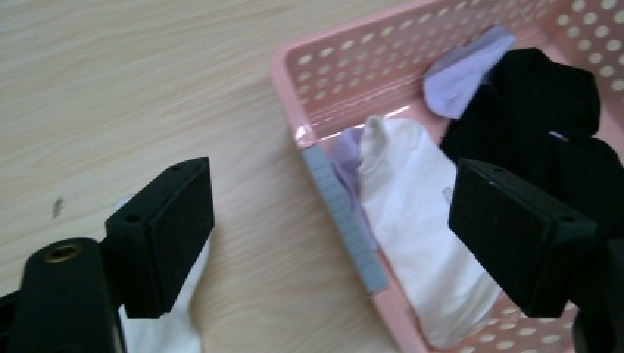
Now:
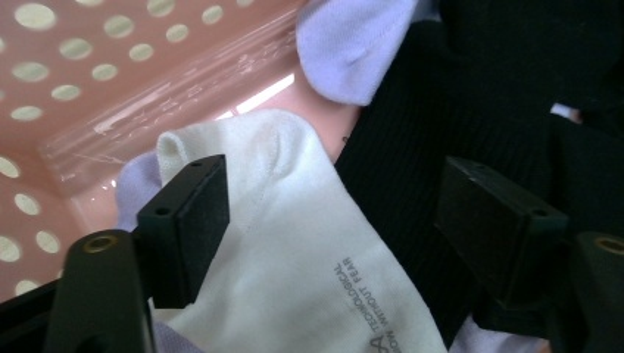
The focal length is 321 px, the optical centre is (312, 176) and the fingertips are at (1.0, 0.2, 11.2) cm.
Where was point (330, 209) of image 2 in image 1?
[437, 165]
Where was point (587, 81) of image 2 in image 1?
[570, 123]
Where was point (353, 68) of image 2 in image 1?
[451, 101]
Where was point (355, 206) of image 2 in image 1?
[451, 164]
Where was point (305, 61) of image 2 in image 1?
[427, 96]
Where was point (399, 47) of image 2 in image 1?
[474, 95]
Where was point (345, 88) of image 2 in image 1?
[446, 110]
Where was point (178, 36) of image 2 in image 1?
[370, 77]
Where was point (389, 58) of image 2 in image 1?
[469, 98]
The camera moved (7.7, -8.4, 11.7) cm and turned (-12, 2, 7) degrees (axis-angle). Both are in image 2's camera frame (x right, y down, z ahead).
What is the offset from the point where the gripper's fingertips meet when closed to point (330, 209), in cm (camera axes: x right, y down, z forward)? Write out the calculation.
Same point in image 1: (437, 165)
Lens distortion: small
With the camera's turn undone = (437, 165) rotated by (12, -2, -7) degrees = (422, 82)
Parallax in y = 82 - 209 = -127 px
Pixels from centre = 82 - 176 = -94 px
Depth = (focal length * move down - pixels from centre * move ahead) / parallax = (321 * (-8.4) - (-94) * 11.7) / (-127) = (-2696.4 - (-1099.8)) / (-127) = -1596.6 / (-127) = 12.6 cm
Right of the camera = (x - centre x) * depth / focal length = (330 - 312) * 12.6 / 321 = 0.7 cm
Down from the camera = (y - centre y) * depth / focal length = (209 - 176) * 12.6 / 321 = 1.3 cm
Offset = (right, down, depth) - fingertips = (0.7, 1.3, 12.6) - (1.0, 0.2, 11.2) = (-0.3, 1.1, 1.4) cm
If I closed now, would that point be between the fingertips? maybe
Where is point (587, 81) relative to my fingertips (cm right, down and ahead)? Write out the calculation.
Same point in image 1: (570, 123)
Lens distortion: small
With the camera's turn undone = (570, 123) rotated by (12, -2, -7) degrees = (556, 20)
Parallax in y = 20 - 81 = -61 px
Pixels from centre = 20 - 176 = -156 px
Depth = (focal length * move down - pixels from centre * move ahead) / parallax = (321 * (-8.4) - (-156) * 11.7) / (-61) = (-2696.4 - (-1825.2)) / (-61) = -871.2 / (-61) = 14.3 cm
Right of the camera: about 12.4 cm
Down from the camera: about -4.3 cm
Offset = (right, down, depth) - fingertips = (12.4, -4.3, 14.3) - (1.0, 0.2, 11.2) = (11.4, -4.5, 3.1) cm
If I closed now, would that point be between the fingertips? no
